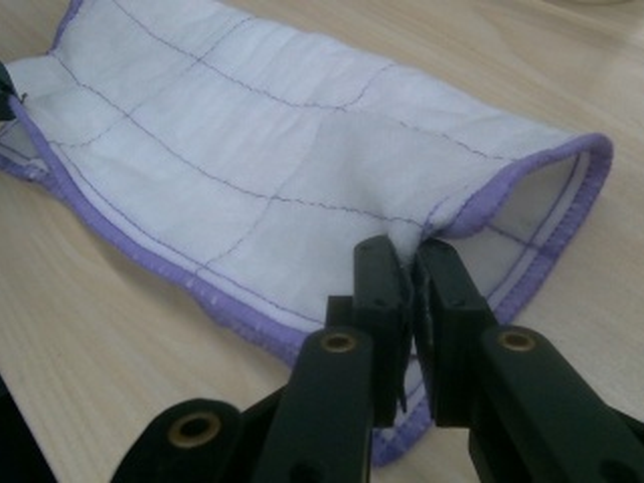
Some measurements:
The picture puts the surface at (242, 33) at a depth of 23.8 cm.
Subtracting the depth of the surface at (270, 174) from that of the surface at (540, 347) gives -12.7 cm.
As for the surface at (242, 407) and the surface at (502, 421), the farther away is the surface at (242, 407).
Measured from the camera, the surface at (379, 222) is 14.9 cm away.
